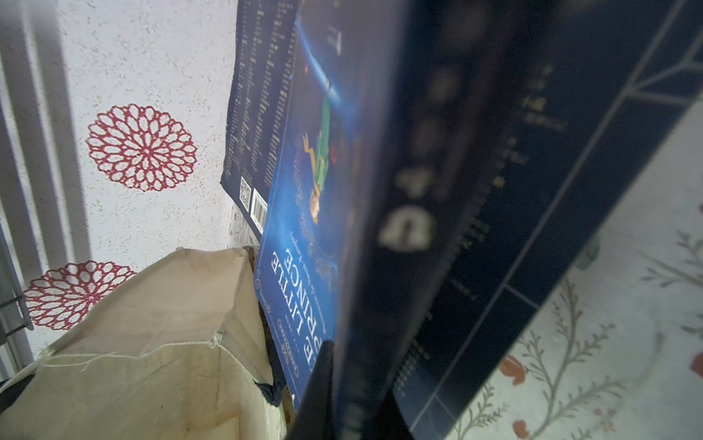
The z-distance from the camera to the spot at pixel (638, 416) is 8.9 centimeters.
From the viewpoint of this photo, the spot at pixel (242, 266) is 38.7 centimeters away.
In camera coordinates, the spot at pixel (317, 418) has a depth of 6.1 centimeters.
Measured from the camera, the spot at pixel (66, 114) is 41.5 centimeters away.
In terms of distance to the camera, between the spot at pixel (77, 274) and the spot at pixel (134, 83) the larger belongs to the spot at pixel (77, 274).
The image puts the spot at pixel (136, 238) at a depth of 57.3 centimeters.
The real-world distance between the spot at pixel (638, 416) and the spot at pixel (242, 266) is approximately 40.4 centimeters.
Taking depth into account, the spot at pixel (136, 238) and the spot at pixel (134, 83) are 32.2 centimeters apart.
